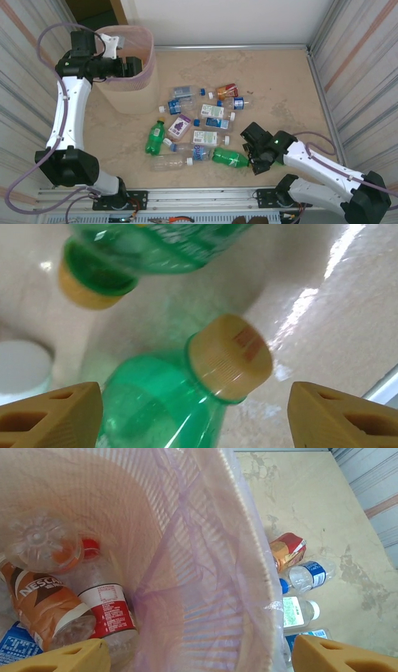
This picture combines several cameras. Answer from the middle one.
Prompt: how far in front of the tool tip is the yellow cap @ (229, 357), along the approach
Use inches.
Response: 0.3in.

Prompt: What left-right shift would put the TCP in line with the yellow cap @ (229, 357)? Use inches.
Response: 0.5in to the right.

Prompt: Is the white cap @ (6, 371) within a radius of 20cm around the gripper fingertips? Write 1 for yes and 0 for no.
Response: 1

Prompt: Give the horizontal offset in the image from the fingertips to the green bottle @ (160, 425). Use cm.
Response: 1.4cm to the left.

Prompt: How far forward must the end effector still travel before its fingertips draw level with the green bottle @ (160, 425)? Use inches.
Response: 0.3in.

